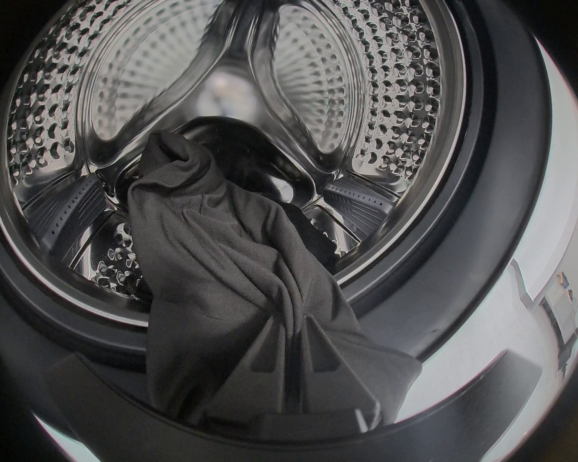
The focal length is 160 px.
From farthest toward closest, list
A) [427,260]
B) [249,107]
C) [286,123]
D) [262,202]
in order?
[286,123] > [249,107] > [262,202] > [427,260]

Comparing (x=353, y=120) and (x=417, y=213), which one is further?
(x=353, y=120)

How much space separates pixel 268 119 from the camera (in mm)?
199

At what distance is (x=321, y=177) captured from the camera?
12.12 inches

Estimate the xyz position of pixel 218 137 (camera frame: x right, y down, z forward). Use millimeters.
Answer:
(-98, -131, 188)

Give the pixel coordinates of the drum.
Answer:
(372, 91)

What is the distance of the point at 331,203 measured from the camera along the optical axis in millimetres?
293

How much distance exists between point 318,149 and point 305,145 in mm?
35

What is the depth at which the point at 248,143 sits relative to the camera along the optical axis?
21.4 centimetres

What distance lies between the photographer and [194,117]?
15.5 centimetres

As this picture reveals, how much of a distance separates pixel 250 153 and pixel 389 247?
0.743 feet

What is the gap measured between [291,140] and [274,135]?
35 mm

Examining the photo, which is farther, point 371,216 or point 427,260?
point 371,216

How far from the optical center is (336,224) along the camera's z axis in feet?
0.926

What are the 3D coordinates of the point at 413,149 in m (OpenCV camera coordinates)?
(0.191, -0.124, 0.183)

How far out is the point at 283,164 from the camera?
26.5 centimetres

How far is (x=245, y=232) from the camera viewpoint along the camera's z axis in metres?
0.118

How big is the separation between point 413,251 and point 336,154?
27.5cm
